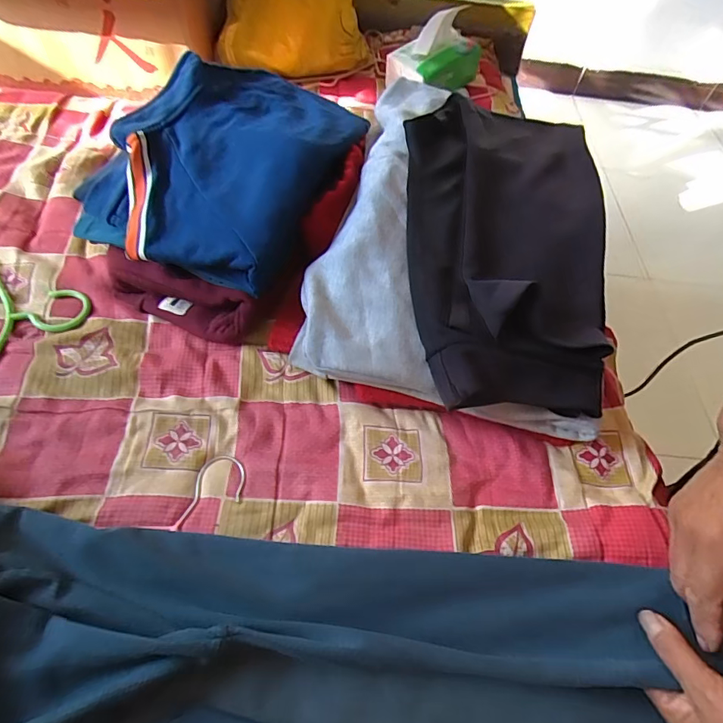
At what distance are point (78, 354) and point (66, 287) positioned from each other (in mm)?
101

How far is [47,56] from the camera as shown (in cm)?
66.9

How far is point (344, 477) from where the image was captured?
1.390 ft

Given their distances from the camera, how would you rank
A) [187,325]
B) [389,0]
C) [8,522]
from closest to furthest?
[8,522]
[187,325]
[389,0]

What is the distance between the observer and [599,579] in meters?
0.37

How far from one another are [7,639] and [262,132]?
0.51 m

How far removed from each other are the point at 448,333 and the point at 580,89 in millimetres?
2398

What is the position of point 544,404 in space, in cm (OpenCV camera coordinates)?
(16.2, 3.8, 40.5)

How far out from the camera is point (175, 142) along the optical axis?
49.3 centimetres

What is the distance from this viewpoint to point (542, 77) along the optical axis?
211.1 cm

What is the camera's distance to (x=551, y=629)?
0.35 meters

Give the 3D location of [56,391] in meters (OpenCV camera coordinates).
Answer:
(-0.297, 0.029, 0.446)

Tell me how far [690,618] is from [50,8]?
0.95 metres

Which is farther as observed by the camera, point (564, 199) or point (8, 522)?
point (564, 199)

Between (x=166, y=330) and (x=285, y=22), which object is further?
(x=285, y=22)

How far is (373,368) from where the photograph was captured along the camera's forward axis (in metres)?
0.42

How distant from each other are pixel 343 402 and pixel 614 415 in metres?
0.27

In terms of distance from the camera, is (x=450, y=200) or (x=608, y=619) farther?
(x=450, y=200)

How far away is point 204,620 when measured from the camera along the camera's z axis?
13.30 inches

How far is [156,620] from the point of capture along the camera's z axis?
13.33 inches

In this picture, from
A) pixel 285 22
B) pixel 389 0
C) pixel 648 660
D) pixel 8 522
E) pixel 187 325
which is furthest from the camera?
pixel 389 0

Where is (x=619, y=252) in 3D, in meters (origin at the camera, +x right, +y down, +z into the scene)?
(0.857, -0.362, 1.521)

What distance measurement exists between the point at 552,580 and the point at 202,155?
0.53 meters
